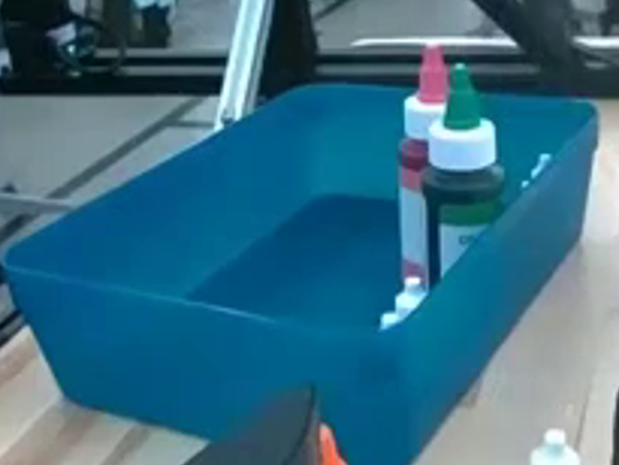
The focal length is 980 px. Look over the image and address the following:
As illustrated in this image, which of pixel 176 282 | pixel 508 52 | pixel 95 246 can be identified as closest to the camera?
pixel 95 246

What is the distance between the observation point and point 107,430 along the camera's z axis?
40.7 cm

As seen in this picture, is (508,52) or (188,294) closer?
(188,294)

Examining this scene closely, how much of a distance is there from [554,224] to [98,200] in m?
0.213

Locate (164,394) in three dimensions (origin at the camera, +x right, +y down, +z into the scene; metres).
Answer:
(-0.056, 0.063, 0.387)

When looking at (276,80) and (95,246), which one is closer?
(95,246)

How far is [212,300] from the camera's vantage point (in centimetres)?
50.4

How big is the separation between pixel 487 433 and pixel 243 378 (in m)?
0.097

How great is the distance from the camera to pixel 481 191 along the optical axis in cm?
39.5

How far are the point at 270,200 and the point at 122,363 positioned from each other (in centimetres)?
19.9

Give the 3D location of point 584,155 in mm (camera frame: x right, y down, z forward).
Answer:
(136, -38, 478)

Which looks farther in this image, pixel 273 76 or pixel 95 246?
pixel 273 76

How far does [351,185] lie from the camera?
0.597 meters

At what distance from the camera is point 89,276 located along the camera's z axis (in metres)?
0.456

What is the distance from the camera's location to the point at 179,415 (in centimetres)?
39.0

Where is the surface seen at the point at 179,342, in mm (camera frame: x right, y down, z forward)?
(-48, 41, 366)

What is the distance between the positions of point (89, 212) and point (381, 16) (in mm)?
412

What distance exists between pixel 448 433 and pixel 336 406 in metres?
0.057

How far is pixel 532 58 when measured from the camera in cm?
71.8

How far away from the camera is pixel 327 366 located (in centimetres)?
33.8

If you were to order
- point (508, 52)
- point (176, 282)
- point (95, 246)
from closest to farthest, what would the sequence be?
point (95, 246), point (176, 282), point (508, 52)

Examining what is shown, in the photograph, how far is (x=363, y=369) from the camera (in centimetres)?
33.3

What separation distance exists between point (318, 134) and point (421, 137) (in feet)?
0.626
